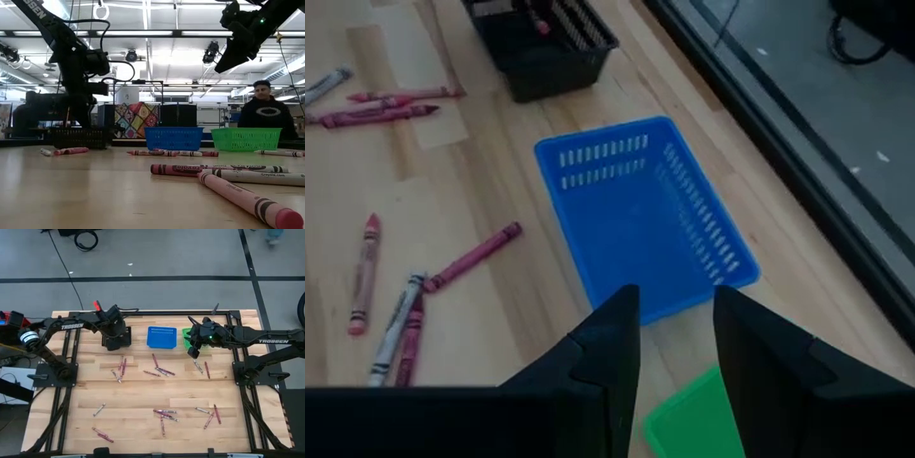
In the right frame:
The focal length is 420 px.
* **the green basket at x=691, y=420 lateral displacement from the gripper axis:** right: 2.2 cm
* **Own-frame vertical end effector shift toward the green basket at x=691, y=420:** down
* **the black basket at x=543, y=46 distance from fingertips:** 41.0 cm
